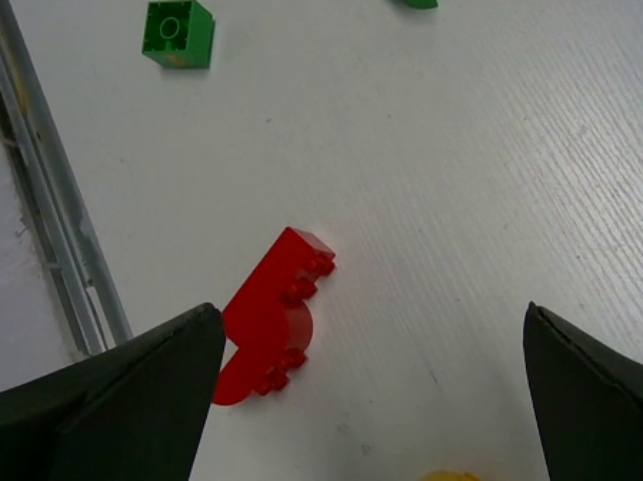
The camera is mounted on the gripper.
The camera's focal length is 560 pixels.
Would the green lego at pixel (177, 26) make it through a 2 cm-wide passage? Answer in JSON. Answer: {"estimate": false}
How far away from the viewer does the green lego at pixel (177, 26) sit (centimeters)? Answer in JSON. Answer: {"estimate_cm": 32.8}
